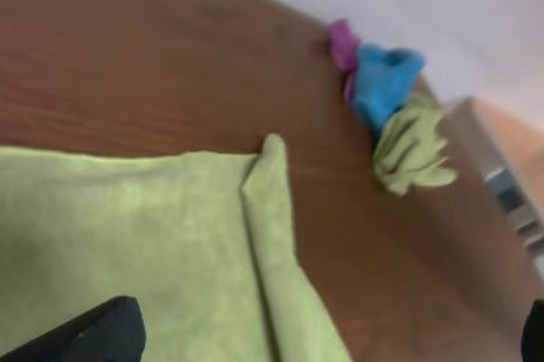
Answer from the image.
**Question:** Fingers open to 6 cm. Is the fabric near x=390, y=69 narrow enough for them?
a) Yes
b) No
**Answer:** b)

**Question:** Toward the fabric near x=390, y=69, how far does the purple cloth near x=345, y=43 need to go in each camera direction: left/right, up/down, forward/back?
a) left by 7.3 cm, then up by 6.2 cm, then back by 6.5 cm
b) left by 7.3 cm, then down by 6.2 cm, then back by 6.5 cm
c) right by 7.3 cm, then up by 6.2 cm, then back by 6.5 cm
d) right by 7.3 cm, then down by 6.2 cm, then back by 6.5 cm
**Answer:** d)

